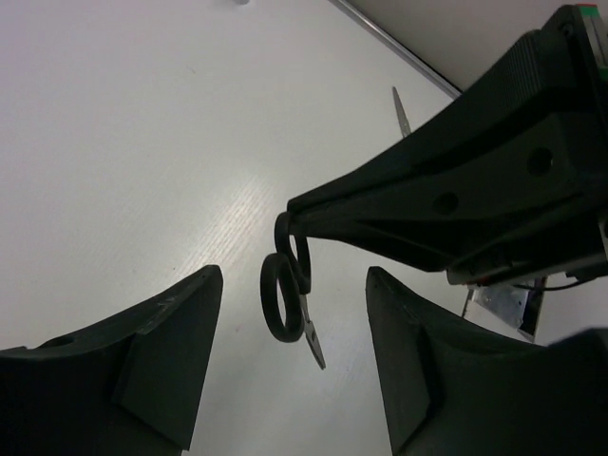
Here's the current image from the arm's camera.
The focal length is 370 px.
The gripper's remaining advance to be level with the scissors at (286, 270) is 0.2 inches.
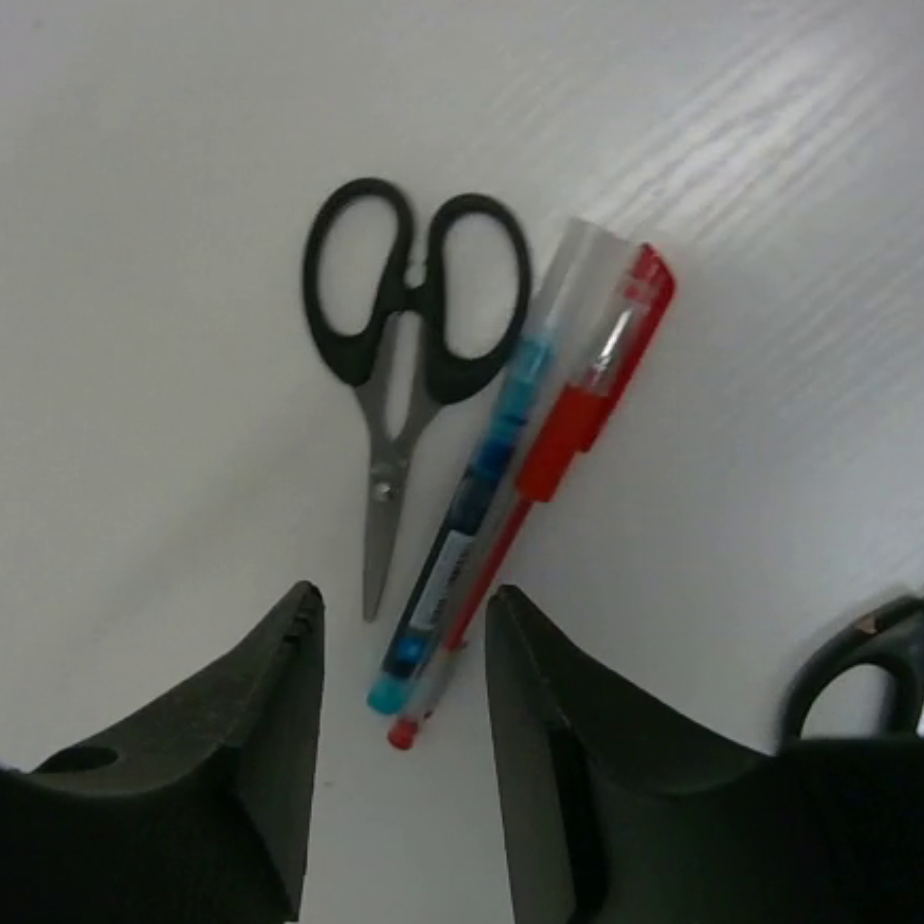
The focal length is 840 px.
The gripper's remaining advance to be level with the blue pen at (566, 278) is 3.5 inches.
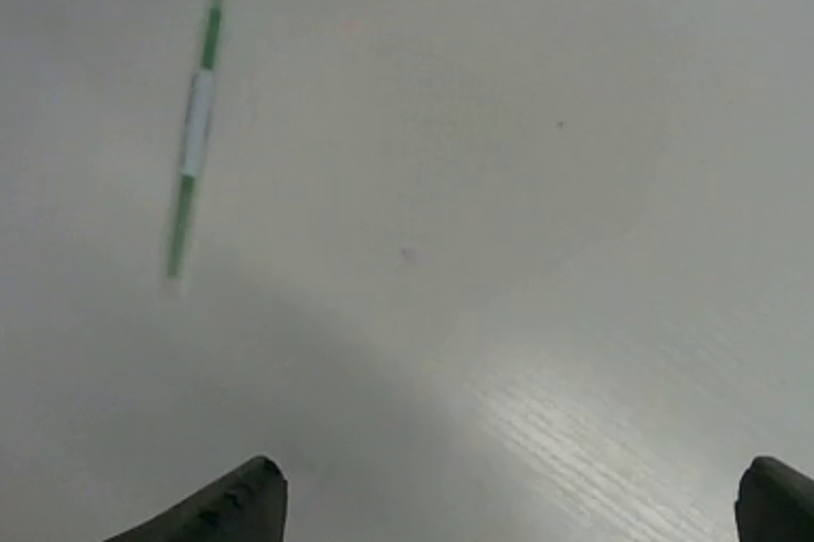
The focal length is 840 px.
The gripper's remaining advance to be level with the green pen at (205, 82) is 10.0 inches.
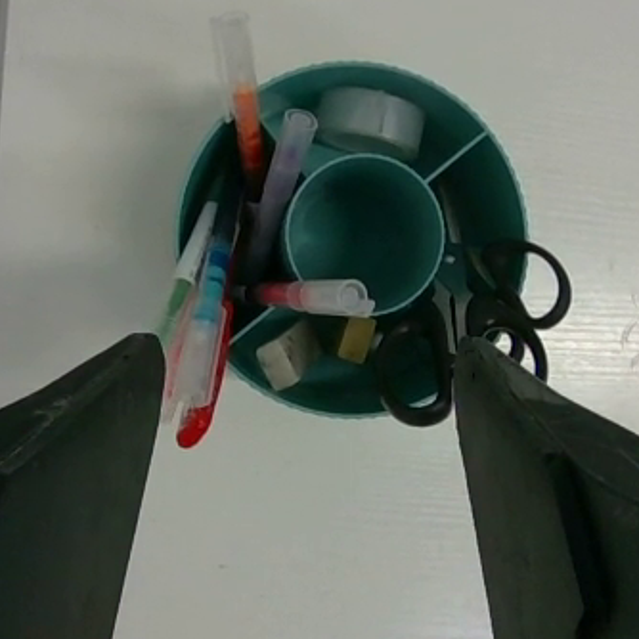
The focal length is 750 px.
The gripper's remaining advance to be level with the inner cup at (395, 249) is 5.1 inches.
